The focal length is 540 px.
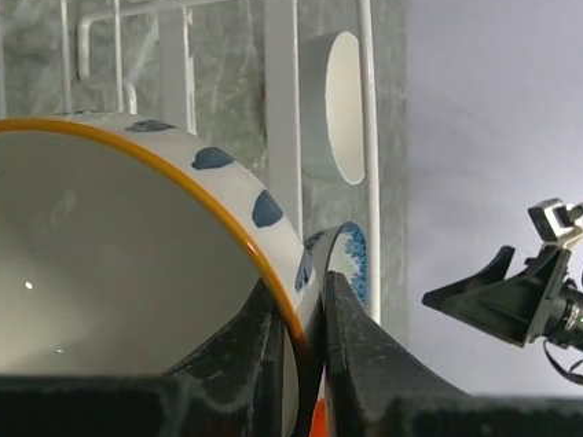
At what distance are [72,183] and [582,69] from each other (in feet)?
2.830

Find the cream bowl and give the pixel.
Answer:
(52, 239)

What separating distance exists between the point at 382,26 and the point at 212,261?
0.664 meters

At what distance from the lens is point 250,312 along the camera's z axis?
0.364ft

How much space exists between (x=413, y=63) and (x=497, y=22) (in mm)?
148

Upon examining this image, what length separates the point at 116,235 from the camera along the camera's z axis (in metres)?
0.163

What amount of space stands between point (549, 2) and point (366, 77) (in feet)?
2.586

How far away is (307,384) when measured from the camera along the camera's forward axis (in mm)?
119

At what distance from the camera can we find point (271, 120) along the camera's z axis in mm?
220

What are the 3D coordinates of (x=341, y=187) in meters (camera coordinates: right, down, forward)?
(0.056, -0.034, 0.591)

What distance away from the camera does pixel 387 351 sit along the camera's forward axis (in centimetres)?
9.0

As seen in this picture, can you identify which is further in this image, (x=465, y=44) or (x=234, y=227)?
(x=465, y=44)

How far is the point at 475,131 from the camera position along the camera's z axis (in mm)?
882

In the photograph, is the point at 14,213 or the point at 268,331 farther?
the point at 14,213

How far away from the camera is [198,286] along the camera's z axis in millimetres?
161

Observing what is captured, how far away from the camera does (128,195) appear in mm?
153

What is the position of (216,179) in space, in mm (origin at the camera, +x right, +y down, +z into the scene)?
(-16, -8, 116)

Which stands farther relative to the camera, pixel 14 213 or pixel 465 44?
pixel 465 44
